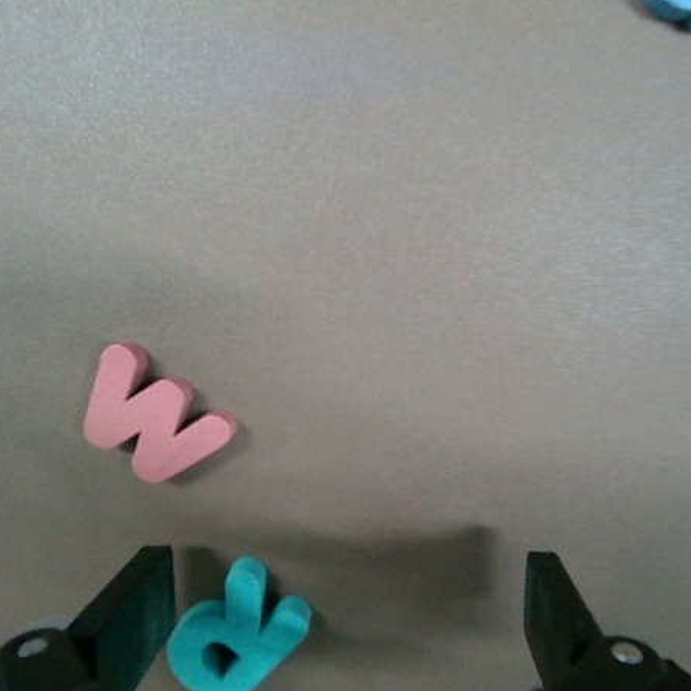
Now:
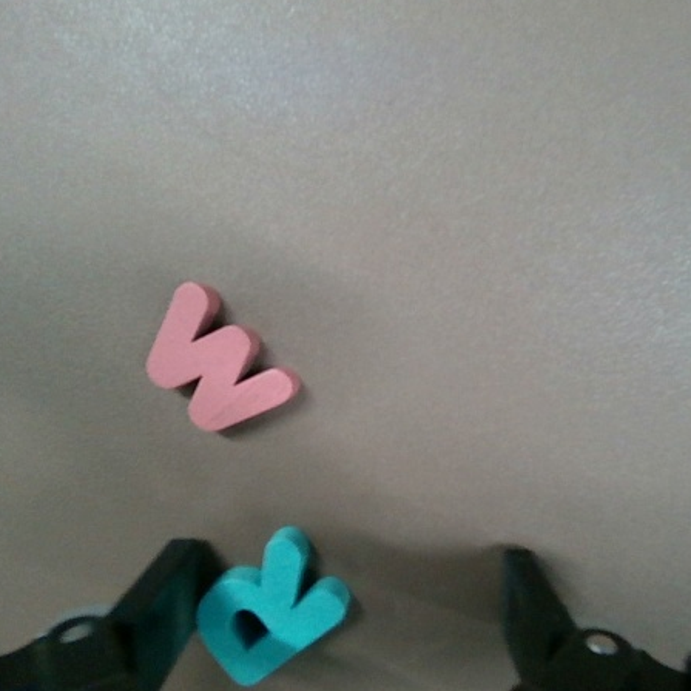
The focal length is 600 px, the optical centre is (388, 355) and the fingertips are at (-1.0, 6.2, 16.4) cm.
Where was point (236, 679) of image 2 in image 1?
out of view
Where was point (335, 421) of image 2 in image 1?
[276, 453]
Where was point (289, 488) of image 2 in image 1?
[240, 521]
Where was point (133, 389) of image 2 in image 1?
[72, 452]
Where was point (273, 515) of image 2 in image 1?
[230, 548]
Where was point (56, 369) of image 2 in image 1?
out of view
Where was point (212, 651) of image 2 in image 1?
[187, 685]
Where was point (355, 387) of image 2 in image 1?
[290, 419]
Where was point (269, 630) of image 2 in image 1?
[239, 656]
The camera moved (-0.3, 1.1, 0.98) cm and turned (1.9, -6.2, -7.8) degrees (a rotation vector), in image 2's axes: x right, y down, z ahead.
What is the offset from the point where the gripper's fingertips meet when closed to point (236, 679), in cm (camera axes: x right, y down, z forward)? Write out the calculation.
Match in image 1: out of view, so can't triangulate
Depth ≈ 14.4 cm
Right of the camera = (x − centre x) × depth ÷ focal length = (236 − 388) × 14.4 ÷ 600 = -3.6 cm
Down from the camera = (y − centre y) × depth ÷ focal length = (679 − 355) × 14.4 ÷ 600 = 7.8 cm
From the fingertips = (right, down, depth) − fingertips = (-3.6, 7.8, 14.4) − (-1.0, 6.2, 16.4) = (-2.6, 1.6, -2.0) cm
Would the fingertips close on that exact spot? maybe
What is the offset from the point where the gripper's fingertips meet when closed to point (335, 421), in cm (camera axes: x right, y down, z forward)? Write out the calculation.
Match in image 1: (276, 453)
Lens distortion: small
Corrected for the turn = (276, 453) rotated by (-1.9, 6.2, 7.8) degrees = (328, 460)
Shift in y = 460 − 421 = 39 px
Pixels from centre = 460 − 355 = 105 px
Depth = (focal length × move down − pixels from centre × move ahead) ÷ shift = (600 × 1.1 − 105 × 0.98) ÷ 39 = (660 − 102.9) ÷ 39 = 557.1 ÷ 39 = 14.3 cm
Right of the camera = (x − centre x) × depth ÷ focal length = (335 − 388) × 14.3 ÷ 600 = -1.3 cm
Down from the camera = (y − centre y) × depth ÷ focal length = (421 − 355) × 14.3 ÷ 600 = 1.6 cm
From the fingertips = (right, down, depth) − fingertips = (-1.3, 1.6, 14.3) − (-1.0, 6.2, 16.4) = (-0.3, -4.6, -2.1) cm
Would the fingertips close on that exact spot? no
